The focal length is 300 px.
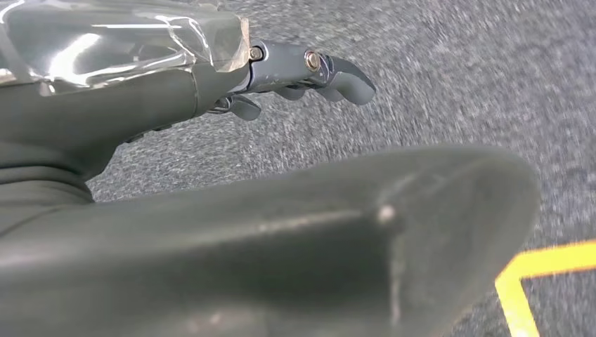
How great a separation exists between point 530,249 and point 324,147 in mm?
333

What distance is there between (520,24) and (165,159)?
635 mm

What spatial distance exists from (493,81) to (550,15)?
0.424 ft

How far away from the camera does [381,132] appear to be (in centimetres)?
49.0

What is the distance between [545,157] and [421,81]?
0.209 m

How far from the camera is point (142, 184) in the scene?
57.1 cm

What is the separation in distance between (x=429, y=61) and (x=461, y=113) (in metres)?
0.098

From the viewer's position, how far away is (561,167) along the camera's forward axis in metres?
0.429

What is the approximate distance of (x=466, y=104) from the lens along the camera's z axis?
0.466m

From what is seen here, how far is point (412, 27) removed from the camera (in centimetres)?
49.8

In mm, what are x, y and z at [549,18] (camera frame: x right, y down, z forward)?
(380, -223, 454)

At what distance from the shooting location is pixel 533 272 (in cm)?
42.2

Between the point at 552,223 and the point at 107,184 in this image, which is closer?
the point at 552,223

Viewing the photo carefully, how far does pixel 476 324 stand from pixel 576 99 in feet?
1.165

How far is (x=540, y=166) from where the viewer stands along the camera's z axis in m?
0.435

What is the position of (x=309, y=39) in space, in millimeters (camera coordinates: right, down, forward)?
(20, -224, 534)

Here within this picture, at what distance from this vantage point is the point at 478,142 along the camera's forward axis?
17.92 inches

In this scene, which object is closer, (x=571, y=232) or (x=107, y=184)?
(x=571, y=232)

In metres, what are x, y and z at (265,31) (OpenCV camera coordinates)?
(-0.061, -0.248, 0.555)

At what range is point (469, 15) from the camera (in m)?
0.481
